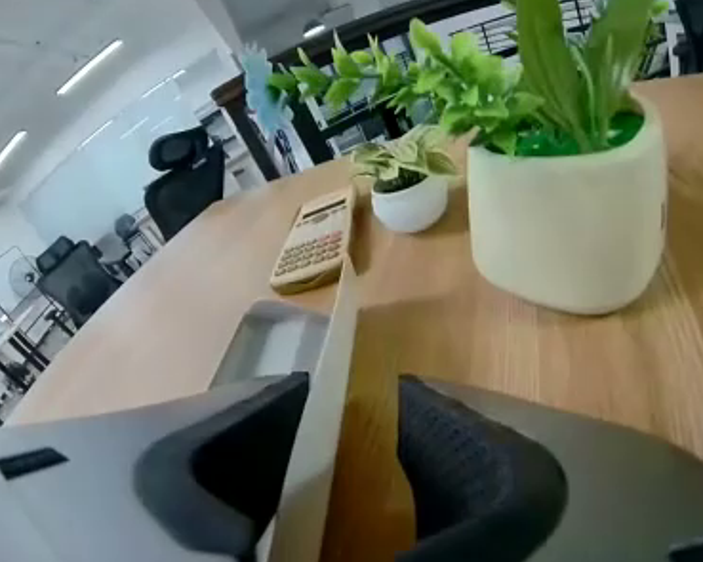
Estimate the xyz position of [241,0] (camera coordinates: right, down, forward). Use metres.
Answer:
(-1.817, -4.316, 3.091)

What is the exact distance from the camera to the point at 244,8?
3.33 meters

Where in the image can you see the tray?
(261,340)

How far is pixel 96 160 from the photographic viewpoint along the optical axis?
3629 mm

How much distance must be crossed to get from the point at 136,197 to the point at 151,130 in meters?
1.16

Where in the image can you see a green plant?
(564, 210)

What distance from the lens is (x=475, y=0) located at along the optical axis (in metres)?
0.55

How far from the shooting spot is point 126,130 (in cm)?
358.2

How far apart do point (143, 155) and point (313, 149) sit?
4827 millimetres

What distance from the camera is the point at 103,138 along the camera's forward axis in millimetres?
3507

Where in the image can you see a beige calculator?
(313,244)

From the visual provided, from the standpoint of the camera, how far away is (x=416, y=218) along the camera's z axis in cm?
24.2

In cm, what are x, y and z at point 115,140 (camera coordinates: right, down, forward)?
(-392.3, -215.2, 359.2)

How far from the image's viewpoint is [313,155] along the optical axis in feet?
2.49

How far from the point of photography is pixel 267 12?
3.72m
